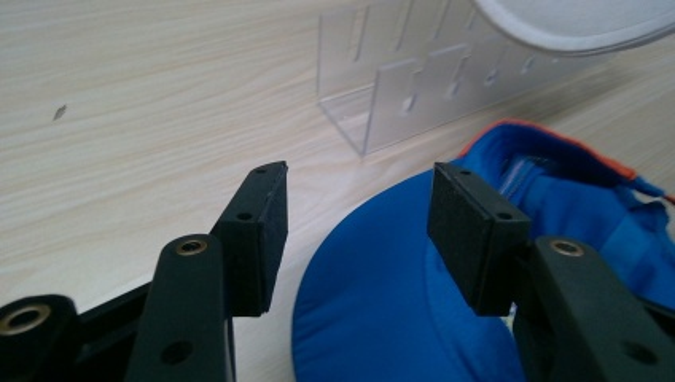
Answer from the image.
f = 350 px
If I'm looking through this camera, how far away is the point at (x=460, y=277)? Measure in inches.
3.5 inches.
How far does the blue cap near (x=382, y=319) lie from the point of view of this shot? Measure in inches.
6.1 inches.
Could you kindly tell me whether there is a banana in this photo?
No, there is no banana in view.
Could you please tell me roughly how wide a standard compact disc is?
A standard compact disc is about 12 centimetres across.
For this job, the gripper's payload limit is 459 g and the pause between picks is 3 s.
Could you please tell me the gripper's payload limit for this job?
459 g
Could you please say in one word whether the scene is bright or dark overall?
Bright
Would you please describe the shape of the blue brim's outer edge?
A smooth, rounded curve
